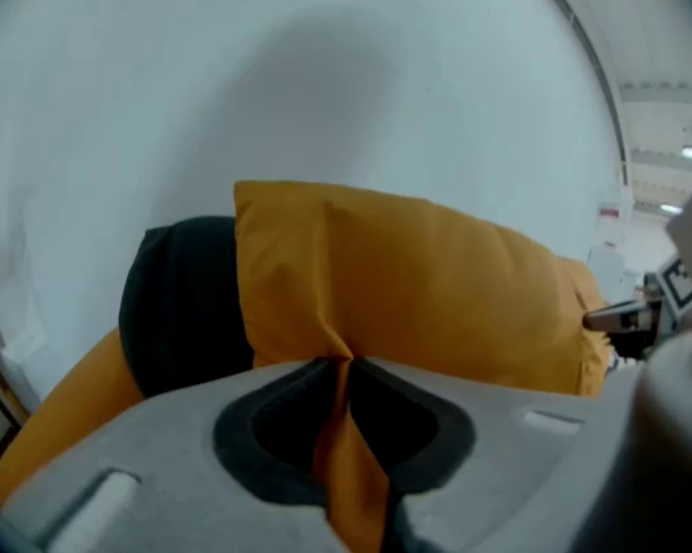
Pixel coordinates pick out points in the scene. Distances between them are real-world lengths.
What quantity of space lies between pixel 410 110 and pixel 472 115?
0.554 feet

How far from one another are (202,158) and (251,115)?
9.0 centimetres

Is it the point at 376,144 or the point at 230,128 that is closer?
the point at 230,128

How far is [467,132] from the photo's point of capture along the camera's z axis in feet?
0.999

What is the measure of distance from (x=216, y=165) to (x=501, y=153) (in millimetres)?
576

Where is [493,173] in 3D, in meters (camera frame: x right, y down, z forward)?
(0.338, -0.231, 0.354)

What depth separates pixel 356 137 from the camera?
0.256m

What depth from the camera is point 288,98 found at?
0.209 m

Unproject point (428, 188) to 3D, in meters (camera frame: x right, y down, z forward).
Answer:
(0.147, -0.155, 0.317)

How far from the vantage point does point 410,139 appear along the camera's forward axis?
0.279 meters

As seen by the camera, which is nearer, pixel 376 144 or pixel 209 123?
pixel 209 123

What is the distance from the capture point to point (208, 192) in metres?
0.221

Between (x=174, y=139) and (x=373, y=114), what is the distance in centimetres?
29.4

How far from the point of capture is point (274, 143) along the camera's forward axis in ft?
0.743

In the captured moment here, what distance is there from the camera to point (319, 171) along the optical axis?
258 millimetres

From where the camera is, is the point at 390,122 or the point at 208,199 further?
the point at 390,122

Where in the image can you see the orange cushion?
[420, 286]

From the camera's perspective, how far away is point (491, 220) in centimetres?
39.0
